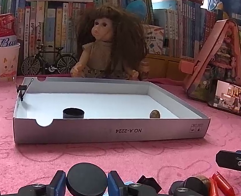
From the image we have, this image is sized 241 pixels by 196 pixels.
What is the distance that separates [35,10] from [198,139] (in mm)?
550

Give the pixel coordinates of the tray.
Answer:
(110,134)

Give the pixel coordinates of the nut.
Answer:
(154,114)

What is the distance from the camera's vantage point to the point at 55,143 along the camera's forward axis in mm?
251

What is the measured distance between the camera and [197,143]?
12.50 inches

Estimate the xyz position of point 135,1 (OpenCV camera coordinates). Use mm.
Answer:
(60, -322, 656)

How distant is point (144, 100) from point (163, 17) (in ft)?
1.251

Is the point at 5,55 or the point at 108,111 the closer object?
the point at 108,111

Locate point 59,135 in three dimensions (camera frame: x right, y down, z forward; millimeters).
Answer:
(-73, 45, 248)

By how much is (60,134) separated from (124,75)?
1.163ft

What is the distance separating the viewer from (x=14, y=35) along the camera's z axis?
1.591 feet

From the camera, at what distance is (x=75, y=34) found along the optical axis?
2.054ft

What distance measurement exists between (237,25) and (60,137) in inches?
21.04

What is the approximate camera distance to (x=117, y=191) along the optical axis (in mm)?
107

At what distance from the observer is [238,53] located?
0.520 metres

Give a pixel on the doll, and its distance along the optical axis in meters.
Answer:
(107, 44), 0.561 meters

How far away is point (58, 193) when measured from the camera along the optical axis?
100 mm

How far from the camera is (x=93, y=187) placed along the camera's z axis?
0.139m

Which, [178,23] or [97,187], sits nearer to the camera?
[97,187]

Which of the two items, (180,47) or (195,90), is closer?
(195,90)
